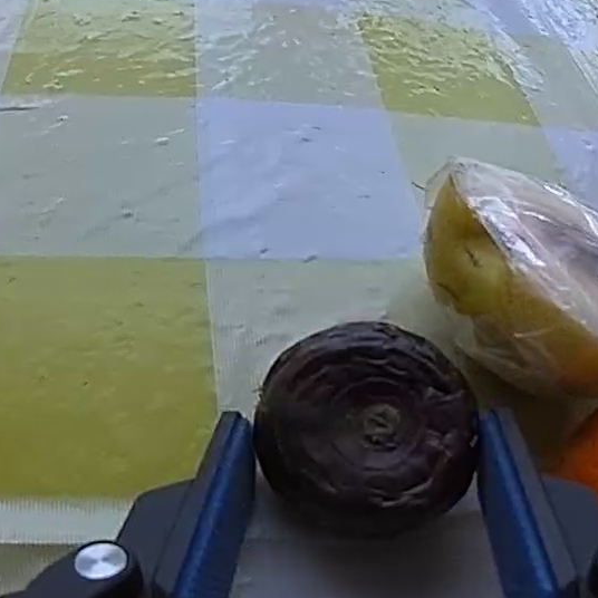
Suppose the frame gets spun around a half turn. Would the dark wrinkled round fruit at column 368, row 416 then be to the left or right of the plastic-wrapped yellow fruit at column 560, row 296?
Right
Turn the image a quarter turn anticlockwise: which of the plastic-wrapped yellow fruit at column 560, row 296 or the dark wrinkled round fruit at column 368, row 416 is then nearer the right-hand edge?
The dark wrinkled round fruit
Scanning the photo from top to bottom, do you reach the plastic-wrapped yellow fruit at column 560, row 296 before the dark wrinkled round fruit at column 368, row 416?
Yes
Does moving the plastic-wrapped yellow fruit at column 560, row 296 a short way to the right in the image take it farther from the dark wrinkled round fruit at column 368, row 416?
Yes
